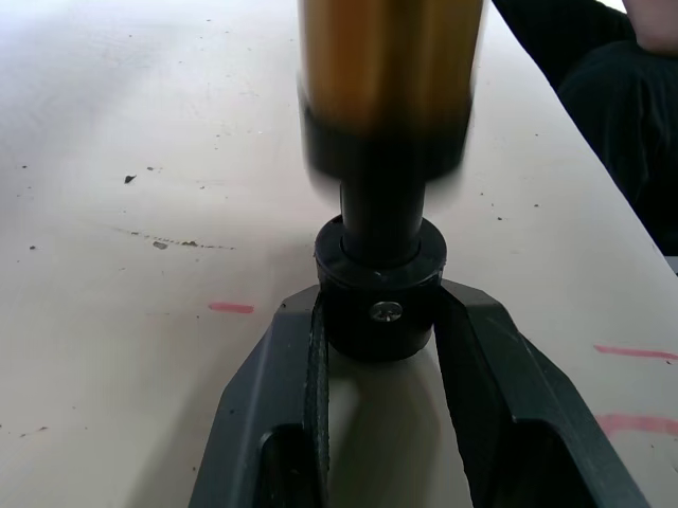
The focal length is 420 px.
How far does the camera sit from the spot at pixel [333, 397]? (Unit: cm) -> 9.5 cm or so.
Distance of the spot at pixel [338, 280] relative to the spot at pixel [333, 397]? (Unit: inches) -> Around 1.2 in.
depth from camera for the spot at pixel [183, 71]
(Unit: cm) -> 20.6 cm, roughly.
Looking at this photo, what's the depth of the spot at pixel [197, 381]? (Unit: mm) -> About 95 mm.
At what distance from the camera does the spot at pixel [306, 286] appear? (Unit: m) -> Roughly 0.114 m from the viewpoint.
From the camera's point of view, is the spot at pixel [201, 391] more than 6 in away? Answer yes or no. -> No.
